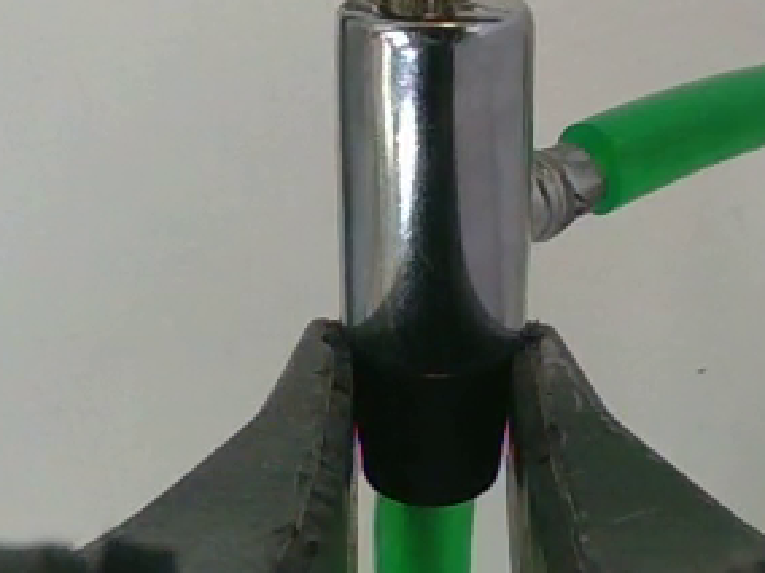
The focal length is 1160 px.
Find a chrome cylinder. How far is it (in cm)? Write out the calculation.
Pixel: (429, 71)
Opposite edges: (436, 17), (436, 501)
Apparent size = 501 - 17 = 484 px
Actual size: about 5.4 cm
Depth = focal length * actual size / apparent size = 1160 * 5.4 / 484 = 12.9 cm
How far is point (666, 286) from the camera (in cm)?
31.3
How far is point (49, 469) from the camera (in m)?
0.290
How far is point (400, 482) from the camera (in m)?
0.130
